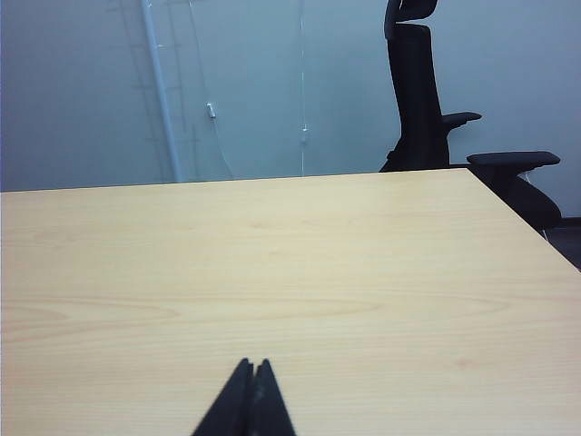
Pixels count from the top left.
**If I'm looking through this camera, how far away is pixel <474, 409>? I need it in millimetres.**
287 mm

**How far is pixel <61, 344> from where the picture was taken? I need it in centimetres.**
37.1 cm

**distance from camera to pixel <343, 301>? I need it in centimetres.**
40.7 cm

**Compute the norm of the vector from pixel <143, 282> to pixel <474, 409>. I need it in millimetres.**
343 mm

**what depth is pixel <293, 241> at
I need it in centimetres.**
52.8 cm

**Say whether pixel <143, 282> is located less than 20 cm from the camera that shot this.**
no

